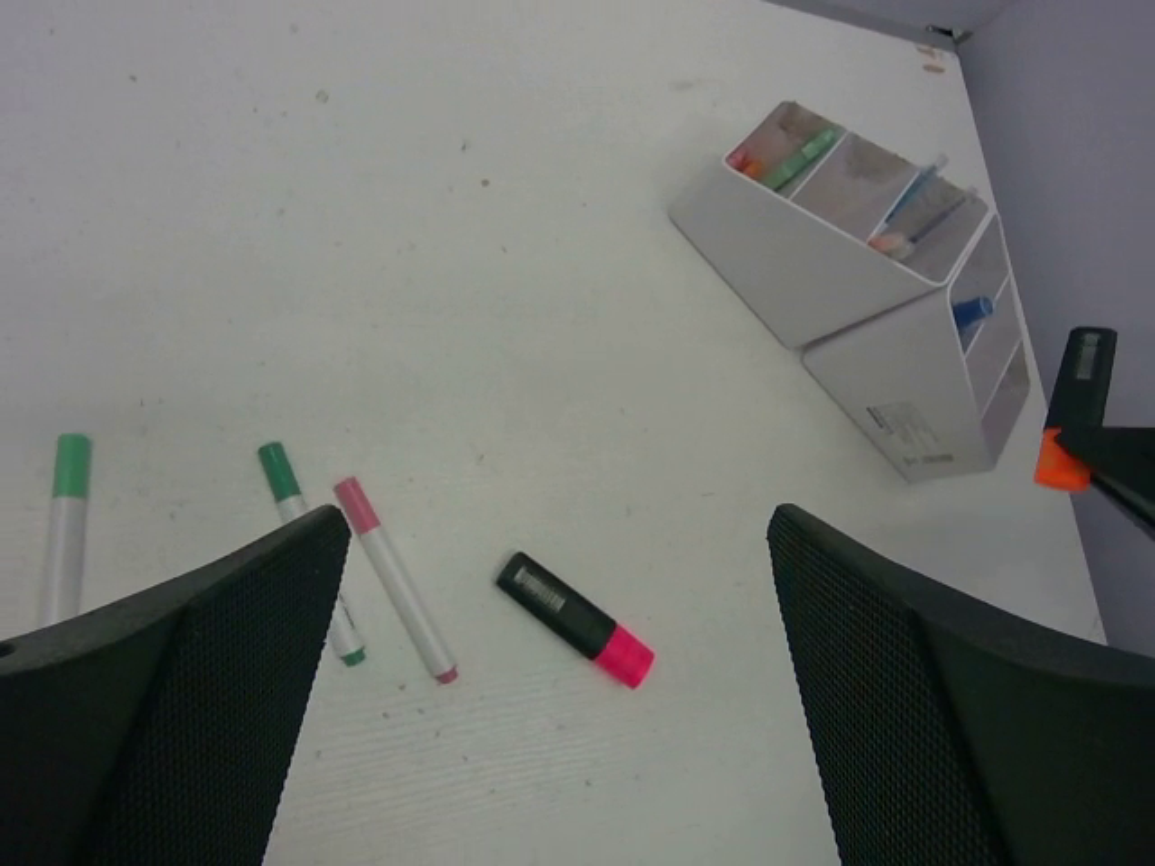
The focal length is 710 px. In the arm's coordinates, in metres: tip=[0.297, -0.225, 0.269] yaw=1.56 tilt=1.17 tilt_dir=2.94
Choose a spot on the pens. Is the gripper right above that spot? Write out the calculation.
Pens: pixel (392, 578)
Spot straight below the gripper: (373, 611)
Offset right in the picture ≈ 0.008 m
Offset up in the picture ≈ 0.017 m
Picture right, in the arm's axes = (cos(yaw), sin(yaw)) = (cos(1.56), sin(1.56)) = (0.011, 1.000)
Picture up, in the arm's axes = (-sin(yaw), cos(yaw)) = (-1.000, 0.011)
Move = offset right × picture right + offset up × picture up = 0.008 × (0.011, 1.000) + 0.017 × (-1.000, 0.011) = (-0.017, 0.008) m
Target = tip + move = (0.297, -0.225) + (-0.017, 0.008) = (0.280, -0.217) m
Length of the move = √((-0.017)² + 0.008²) = 0.019 m
Lined up (within 0.02 m)? 0.019 < 0.02, so yes
